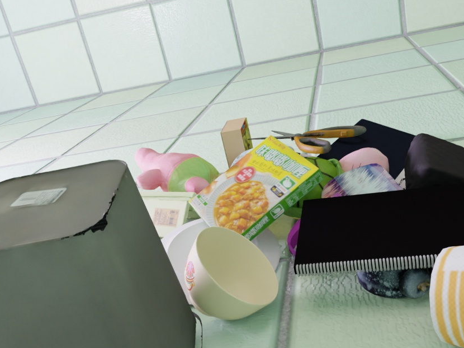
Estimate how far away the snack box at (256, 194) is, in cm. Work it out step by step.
Opposite edges: (209, 226), (295, 151)
Real size across the view: about 16.7 cm
Size in the image = sqrt((295 - 209)^2 + (226 - 151)^2) = 114 px
Focal length: about 510 px
Depth = focal length * real size / size in the image = 510 * 16.7 / 114 = 74.7 cm
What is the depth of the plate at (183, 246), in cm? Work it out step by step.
Opposite edges: (176, 276), (273, 234)
Real size across the view: about 15.0 cm
Size in the image = sqrt((273 - 176)^2 + (276 - 234)^2) = 106 px
Depth = focal length * real size / size in the image = 510 * 15.0 / 106 = 72.2 cm
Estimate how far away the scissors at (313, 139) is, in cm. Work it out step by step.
Opposite edges: (275, 137), (366, 129)
Real size across the view: about 16.9 cm
Size in the image = sqrt((366 - 275)^2 + (137 - 129)^2) = 91 px
Depth = focal length * real size / size in the image = 510 * 16.9 / 91 = 94.7 cm
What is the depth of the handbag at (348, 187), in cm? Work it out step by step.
Opposite edges: (287, 240), (391, 175)
Real size across the view: about 16.9 cm
Size in the image = sqrt((391 - 287)^2 + (240 - 175)^2) = 123 px
Depth = focal length * real size / size in the image = 510 * 16.9 / 123 = 70.1 cm
